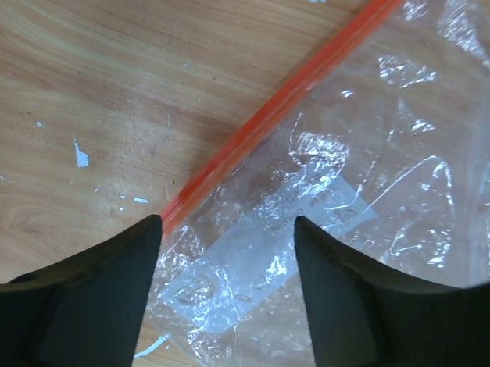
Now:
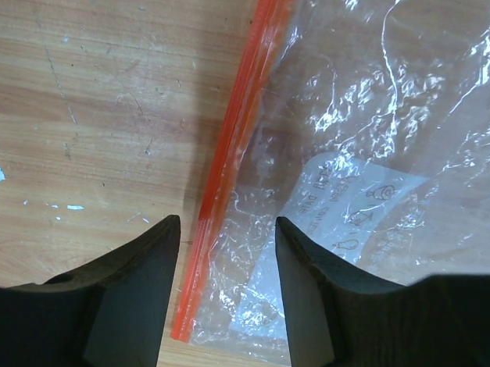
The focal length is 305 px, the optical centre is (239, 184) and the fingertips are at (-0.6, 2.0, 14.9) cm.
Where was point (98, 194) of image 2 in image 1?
[166, 191]
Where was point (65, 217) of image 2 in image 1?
[127, 208]
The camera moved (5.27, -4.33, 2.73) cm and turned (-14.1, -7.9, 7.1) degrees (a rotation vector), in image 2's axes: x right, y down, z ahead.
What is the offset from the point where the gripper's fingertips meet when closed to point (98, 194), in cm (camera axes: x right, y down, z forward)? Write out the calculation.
Same point in image 1: (166, 191)
Lens distortion: small
Corrected for the turn = (166, 191) rotated by (14.1, 7.9, -7.1) degrees = (205, 122)
Shift in x = 205 − 98 = 107 px
Pixels from centre = 205 − 239 = -34 px
Depth = (focal length × move right − pixels from centre × move ahead) / shift = (305 × 5.27 − (-34) × 2.73) / 107 = (1607.35 − (-92.82)) / 107 = 1700.17 / 107 = 15.9 cm
Right of the camera = (x − centre x) × depth / focal length = (98 − 239) × 15.9 / 305 = -7.4 cm
Down from the camera = (y − centre y) × depth / focal length = (194 − 184) × 15.9 / 305 = 0.5 cm
From the fingertips = (right, down, depth) − fingertips = (-7.4, 0.5, 15.9) − (-0.6, 2.0, 14.9) = (-6.8, -1.5, 1.0) cm
Between the fingers? no
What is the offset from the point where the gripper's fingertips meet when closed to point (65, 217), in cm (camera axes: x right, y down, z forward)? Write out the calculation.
Same point in image 1: (127, 208)
Lens distortion: small
Corrected for the turn = (127, 208) rotated by (14.1, 7.9, -7.1) degrees = (171, 144)
Shift in x = 171 − 65 = 106 px
Pixels from centre = 171 − 239 = -68 px
Depth = (focal length × move right − pixels from centre × move ahead) / shift = (305 × 5.27 − (-68) × 2.73) / 106 = (1607.35 − (-185.64)) / 106 = 1792.99 / 106 = 16.9 cm
Right of the camera = (x − centre x) × depth / focal length = (65 − 239) × 16.9 / 305 = -9.6 cm
Down from the camera = (y − centre y) × depth / focal length = (217 − 184) × 16.9 / 305 = 1.8 cm
From the fingertips = (right, down, depth) − fingertips = (-9.6, 1.8, 16.9) − (-0.6, 2.0, 14.9) = (-9.0, -0.2, 2.0) cm
Between the fingers? no
